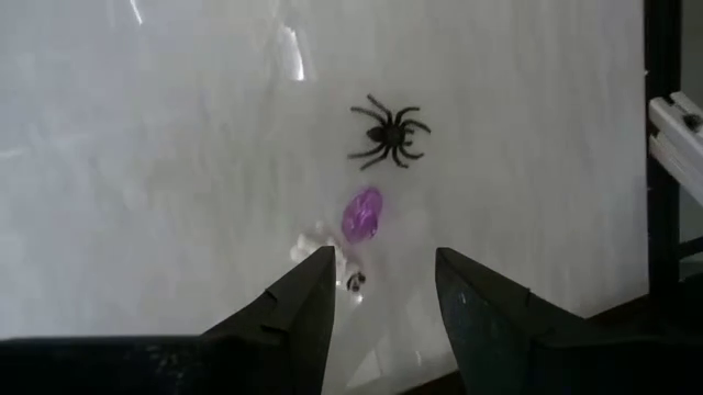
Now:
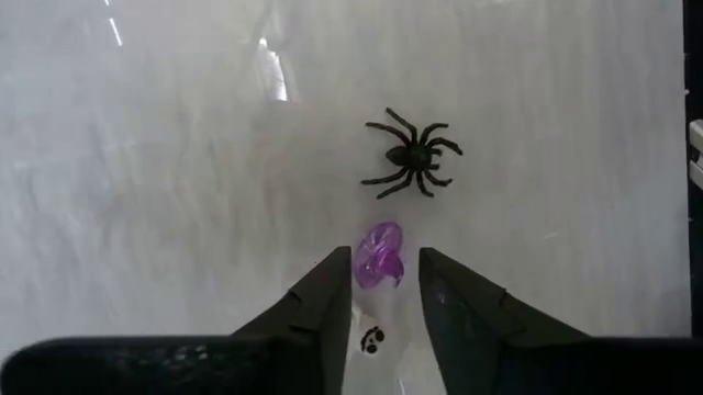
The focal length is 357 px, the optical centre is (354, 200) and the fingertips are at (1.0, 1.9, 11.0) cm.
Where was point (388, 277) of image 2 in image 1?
[370, 234]
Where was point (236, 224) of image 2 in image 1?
[248, 189]
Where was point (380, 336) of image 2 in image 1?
[362, 278]
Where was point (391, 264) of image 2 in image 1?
[372, 224]
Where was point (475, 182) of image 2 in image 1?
[444, 156]
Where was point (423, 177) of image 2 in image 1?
[398, 151]
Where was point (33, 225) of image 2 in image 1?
[96, 189]
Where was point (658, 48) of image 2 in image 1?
[618, 38]
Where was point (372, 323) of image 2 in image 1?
[356, 269]
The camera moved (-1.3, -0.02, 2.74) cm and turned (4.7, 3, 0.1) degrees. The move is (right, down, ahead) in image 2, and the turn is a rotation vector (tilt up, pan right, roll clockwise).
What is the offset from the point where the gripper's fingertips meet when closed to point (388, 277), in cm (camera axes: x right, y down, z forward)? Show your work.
Match in image 1: (370, 234)
Lens distortion: small
With the camera's turn undone = (370, 234) rotated by (-4.7, -3, -0.1) degrees = (351, 264)
Shift in x = 351 - 388 = -37 px
Pixels from centre = 351 - 354 = -3 px
Depth = (focal length * move right - pixels from centre * move ahead) / shift = (357 * (-1.3) - (-3) * 2.74) / (-37) = (-464.1 - (-8.22)) / (-37) = -455.88 / (-37) = 12.3 cm
Right of the camera = (x - centre x) * depth / focal length = (388 - 354) * 12.3 / 357 = 1.2 cm
Down from the camera = (y - centre y) * depth / focal length = (277 - 200) * 12.3 / 357 = 2.7 cm
Offset = (right, down, depth) - fingertips = (1.2, 2.7, 12.3) - (1.0, 1.9, 11.0) = (0.2, 0.8, 1.3) cm
If I closed now, would that point be between the fingertips? maybe
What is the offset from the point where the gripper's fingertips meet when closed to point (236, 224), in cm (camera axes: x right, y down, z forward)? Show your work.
Match in image 1: (248, 189)
Lens distortion: small
With the camera's turn undone = (248, 189) rotated by (-4.7, -3, -0.1) degrees = (227, 219)
Shift in x = 227 - 236 = -9 px, too small to triangulate
Depth: about 10.8 cm
Right of the camera = (x - centre x) * depth / focal length = (236 - 354) * 10.8 / 357 = -3.6 cm
Down from the camera = (y - centre y) * depth / focal length = (224 - 200) * 10.8 / 357 = 0.7 cm
Offset = (right, down, depth) - fingertips = (-3.6, 0.7, 10.8) - (1.0, 1.9, 11.0) = (-4.6, -1.2, -0.2) cm
If I closed now, would that point be between the fingertips? maybe
